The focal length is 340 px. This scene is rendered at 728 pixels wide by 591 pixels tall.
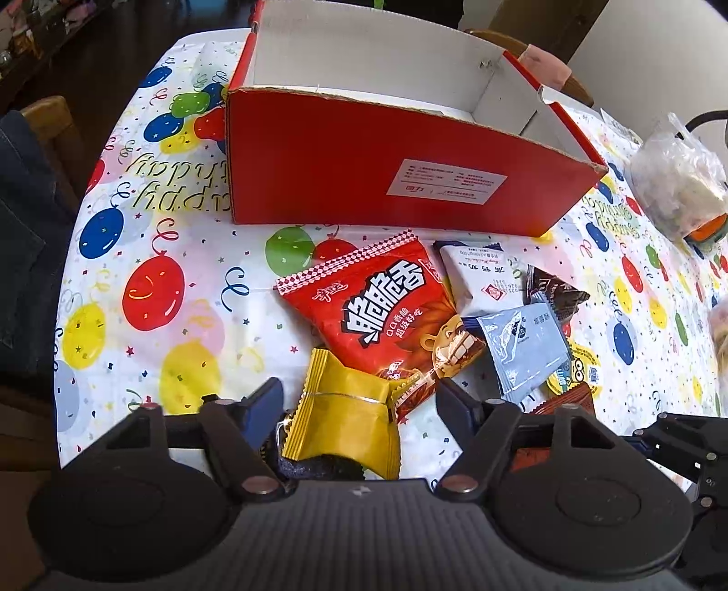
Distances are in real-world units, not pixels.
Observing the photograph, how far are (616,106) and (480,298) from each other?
1241mm

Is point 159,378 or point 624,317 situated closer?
point 159,378

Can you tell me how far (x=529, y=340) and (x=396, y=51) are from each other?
0.320m

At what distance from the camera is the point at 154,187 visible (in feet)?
0.732

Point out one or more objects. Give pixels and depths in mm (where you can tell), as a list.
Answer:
- red lion bag (387,314): 194 mm
- open red cardboard box (364,173): 196 mm
- balloon-print tablecloth (182,273): 200 mm
- yellow packet (346,423): 144 mm
- clear plastic bag (678,182)

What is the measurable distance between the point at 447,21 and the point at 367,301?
6.921 feet

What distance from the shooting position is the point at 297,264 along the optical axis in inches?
8.68

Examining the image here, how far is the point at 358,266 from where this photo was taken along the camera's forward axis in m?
0.214

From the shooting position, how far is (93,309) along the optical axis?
6.83 inches

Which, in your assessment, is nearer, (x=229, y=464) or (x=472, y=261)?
(x=229, y=464)

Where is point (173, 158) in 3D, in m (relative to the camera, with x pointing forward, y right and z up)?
(0.237, -0.157, 0.122)

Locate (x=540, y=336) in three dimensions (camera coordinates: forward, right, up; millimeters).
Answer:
(211, 124, -23)

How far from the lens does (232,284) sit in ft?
0.672

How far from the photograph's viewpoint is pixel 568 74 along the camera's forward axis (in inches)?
26.27

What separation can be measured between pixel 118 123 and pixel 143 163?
0.091m

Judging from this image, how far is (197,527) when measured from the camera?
0.144 feet

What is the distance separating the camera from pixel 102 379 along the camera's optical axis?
158mm

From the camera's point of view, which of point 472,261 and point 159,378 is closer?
point 159,378
